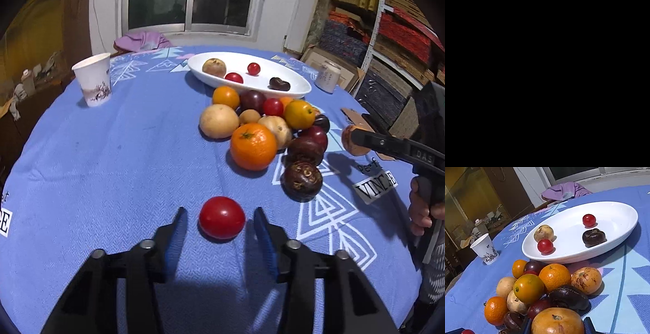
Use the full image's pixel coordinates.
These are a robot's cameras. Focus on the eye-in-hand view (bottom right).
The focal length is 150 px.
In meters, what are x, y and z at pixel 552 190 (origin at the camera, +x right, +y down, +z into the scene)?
(0.034, -0.528, 1.211)

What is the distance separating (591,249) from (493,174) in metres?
1.324

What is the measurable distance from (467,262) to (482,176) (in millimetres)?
1089

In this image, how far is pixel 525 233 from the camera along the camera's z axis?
1.724 ft

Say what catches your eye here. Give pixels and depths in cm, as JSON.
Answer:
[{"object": "orange-brown streaked fruit", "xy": [557, 330], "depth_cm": 8.8}, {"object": "white oval plate", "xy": [620, 215], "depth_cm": 30.9}]

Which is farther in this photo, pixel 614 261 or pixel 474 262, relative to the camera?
pixel 474 262

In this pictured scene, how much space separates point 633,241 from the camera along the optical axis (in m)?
0.235

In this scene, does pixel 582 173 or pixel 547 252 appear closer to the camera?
pixel 547 252

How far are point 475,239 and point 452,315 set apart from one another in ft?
4.410

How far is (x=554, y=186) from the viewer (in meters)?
1.200

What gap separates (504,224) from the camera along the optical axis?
4.252 ft

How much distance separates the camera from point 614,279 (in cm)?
18.6

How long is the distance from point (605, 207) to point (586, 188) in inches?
43.84

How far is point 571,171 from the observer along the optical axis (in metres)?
1.410

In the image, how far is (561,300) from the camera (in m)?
0.157

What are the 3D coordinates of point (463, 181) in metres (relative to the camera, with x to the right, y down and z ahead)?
(-0.884, -0.790, 1.268)

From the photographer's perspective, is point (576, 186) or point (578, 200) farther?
point (576, 186)

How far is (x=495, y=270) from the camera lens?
39.1 centimetres
